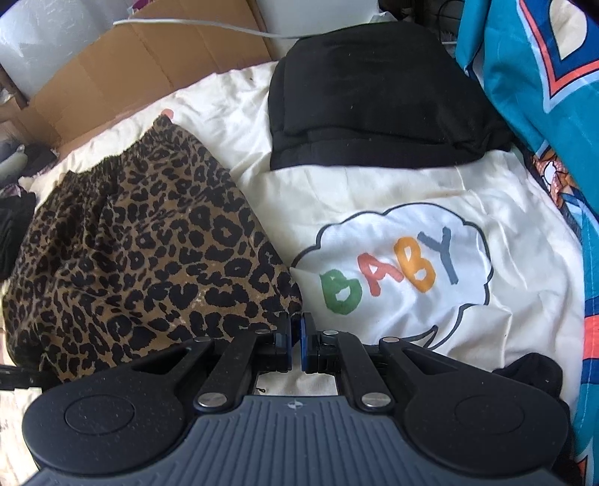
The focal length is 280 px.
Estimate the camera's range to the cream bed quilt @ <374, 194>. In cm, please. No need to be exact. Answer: 23 cm
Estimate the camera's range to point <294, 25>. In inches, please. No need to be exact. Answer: 14 in
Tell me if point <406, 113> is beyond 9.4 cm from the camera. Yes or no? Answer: yes
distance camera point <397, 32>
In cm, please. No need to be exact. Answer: 29 cm
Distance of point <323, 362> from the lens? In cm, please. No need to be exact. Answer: 9 cm
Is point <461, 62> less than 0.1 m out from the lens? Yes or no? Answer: no
